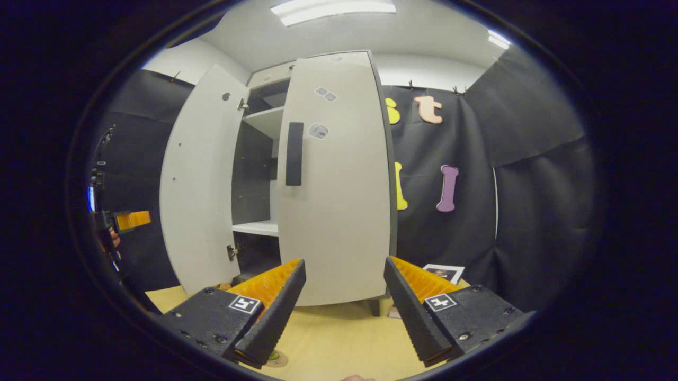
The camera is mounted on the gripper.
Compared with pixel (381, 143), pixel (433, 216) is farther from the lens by 43.1 cm.
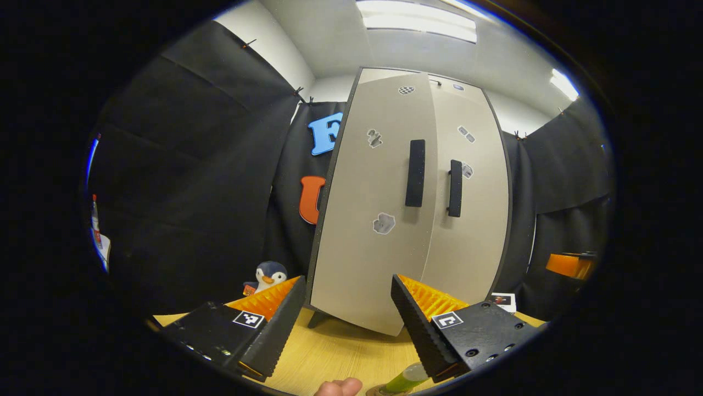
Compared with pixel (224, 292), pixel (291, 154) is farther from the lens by 42.8 cm.
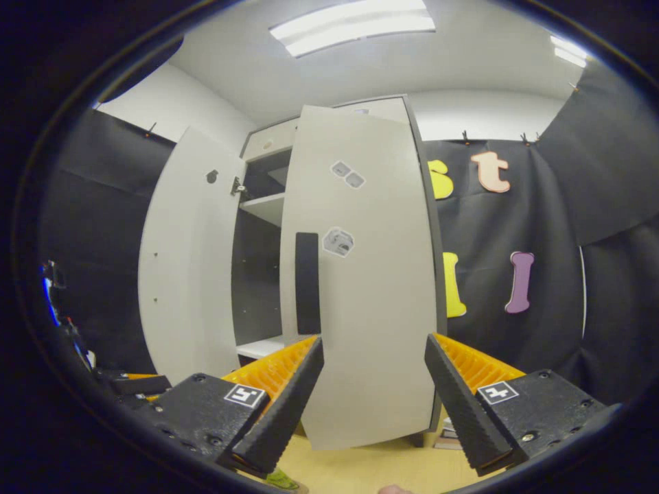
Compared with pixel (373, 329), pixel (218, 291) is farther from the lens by 16.9 cm.
